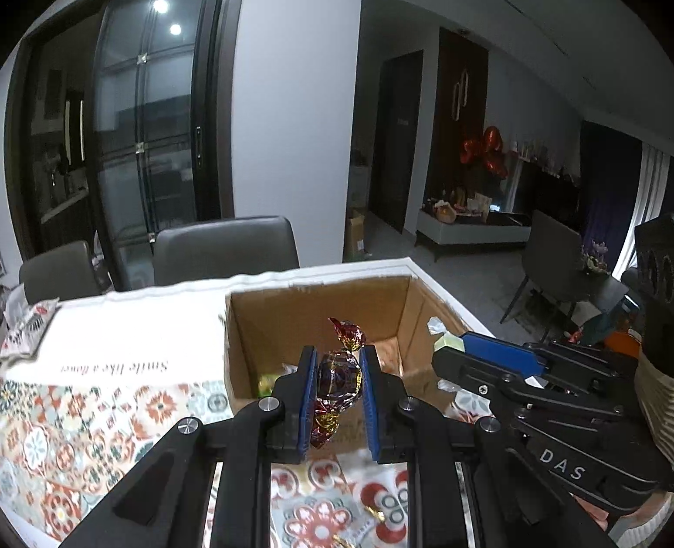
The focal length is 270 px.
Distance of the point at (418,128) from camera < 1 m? no
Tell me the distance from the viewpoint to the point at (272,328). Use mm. 317 mm
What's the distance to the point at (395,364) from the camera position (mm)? 357 mm
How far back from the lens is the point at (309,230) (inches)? 56.9 in
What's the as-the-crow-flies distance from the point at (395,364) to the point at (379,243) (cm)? 235.5 cm
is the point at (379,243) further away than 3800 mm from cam no
